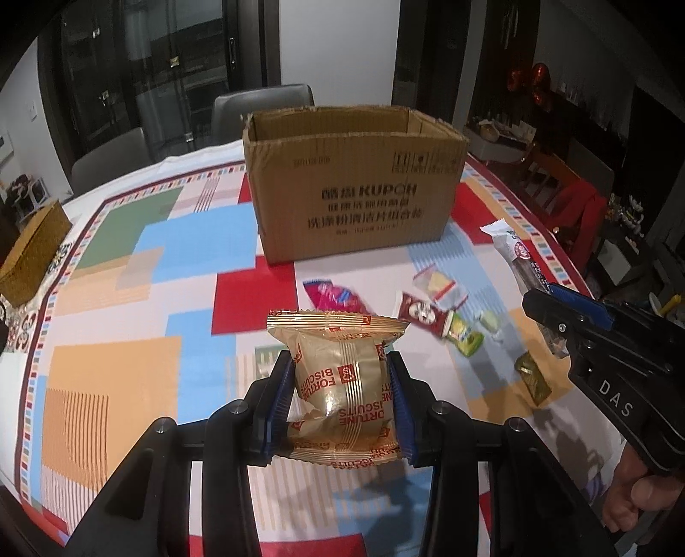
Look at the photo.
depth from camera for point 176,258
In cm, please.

Around 31.9 cm

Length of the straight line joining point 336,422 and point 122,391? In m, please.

Around 0.271 m

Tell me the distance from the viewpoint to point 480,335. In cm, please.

Around 24.9 cm

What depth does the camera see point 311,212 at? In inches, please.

Around 10.2 in

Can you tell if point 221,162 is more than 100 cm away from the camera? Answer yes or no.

No

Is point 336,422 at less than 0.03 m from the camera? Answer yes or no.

No

